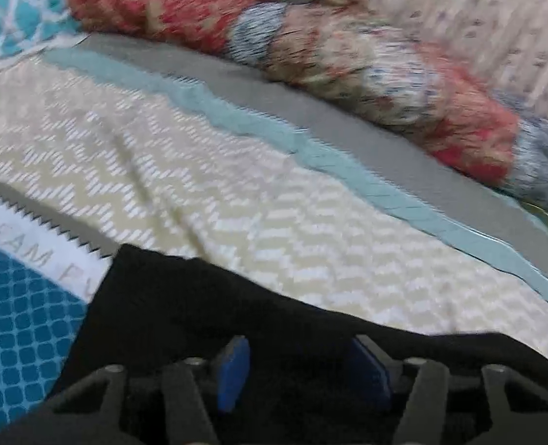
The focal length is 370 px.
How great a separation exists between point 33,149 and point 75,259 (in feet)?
0.50

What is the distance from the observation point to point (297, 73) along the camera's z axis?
24.73 inches

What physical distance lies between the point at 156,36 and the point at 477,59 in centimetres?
112.1

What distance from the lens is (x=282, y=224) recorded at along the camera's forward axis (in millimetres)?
335

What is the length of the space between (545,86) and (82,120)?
4.971 feet

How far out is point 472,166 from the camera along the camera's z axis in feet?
2.19

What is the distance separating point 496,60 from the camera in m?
1.08

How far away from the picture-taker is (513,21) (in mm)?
967

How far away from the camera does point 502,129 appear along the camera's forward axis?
0.65 m

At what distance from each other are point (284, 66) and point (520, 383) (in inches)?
25.41

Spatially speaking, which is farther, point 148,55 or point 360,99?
point 360,99

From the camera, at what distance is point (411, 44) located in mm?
811

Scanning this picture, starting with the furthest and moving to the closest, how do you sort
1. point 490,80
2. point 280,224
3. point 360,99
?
point 490,80 > point 360,99 > point 280,224

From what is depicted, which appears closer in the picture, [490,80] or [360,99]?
[360,99]

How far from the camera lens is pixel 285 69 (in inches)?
24.65

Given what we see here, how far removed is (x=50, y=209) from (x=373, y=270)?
0.958ft

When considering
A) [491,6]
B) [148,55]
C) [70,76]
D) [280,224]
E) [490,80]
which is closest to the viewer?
[280,224]

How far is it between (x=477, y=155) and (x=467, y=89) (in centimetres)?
14.5

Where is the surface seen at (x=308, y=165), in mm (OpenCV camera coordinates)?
(43, -72, 450)

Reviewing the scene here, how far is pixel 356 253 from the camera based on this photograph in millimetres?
349

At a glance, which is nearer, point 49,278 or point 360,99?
point 49,278

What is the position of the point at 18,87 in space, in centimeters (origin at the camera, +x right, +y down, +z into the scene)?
(-33.9, -18.6, 36.8)

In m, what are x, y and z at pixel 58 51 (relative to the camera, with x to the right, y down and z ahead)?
(-0.361, -0.291, 0.478)
